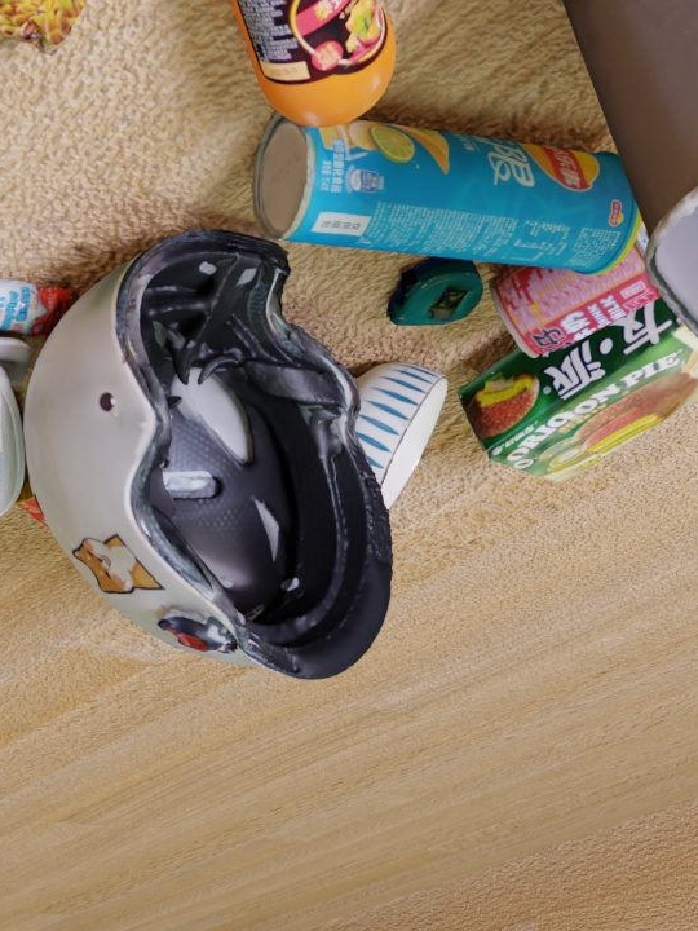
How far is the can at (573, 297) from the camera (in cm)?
75.0
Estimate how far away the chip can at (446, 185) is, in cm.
65.6
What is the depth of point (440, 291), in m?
0.758
